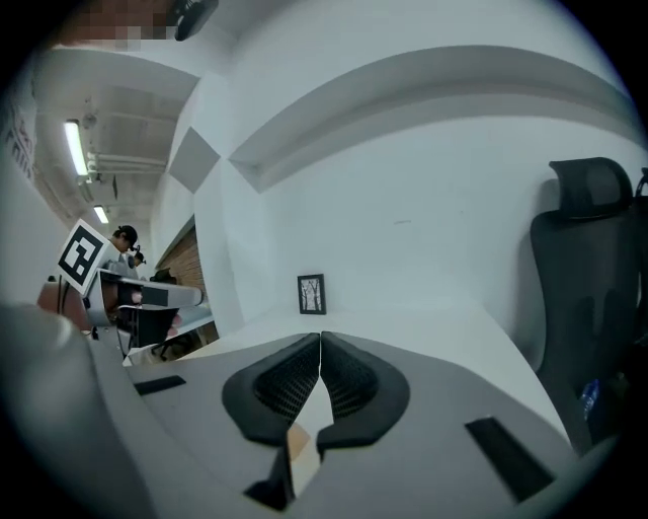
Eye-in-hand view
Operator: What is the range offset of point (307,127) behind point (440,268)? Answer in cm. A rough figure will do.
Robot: 11 centimetres
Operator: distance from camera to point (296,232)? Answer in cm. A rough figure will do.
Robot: 60 centimetres
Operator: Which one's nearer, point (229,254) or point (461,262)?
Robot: point (461,262)
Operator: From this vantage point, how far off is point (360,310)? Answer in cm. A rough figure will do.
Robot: 51 centimetres
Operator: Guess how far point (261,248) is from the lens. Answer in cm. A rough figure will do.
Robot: 67 centimetres
